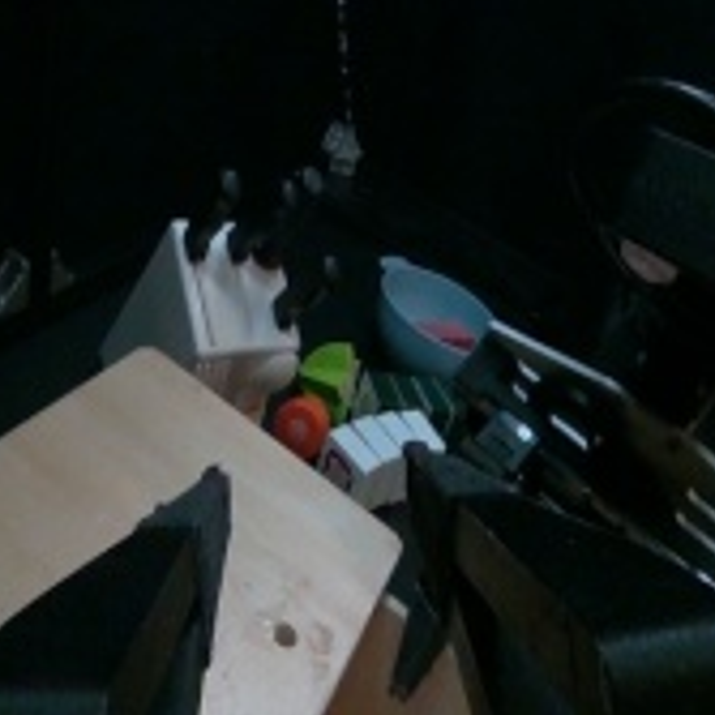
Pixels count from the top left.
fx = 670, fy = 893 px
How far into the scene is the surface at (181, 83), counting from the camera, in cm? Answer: ~56.9 centimeters
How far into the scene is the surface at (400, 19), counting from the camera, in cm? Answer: ~83.7 centimeters
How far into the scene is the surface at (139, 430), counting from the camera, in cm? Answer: ~26.4 centimeters
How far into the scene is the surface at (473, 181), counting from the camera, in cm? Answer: ~84.5 centimeters
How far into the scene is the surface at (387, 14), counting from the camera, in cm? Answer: ~84.3 centimeters
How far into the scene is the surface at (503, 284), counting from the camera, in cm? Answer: ~76.2 centimeters
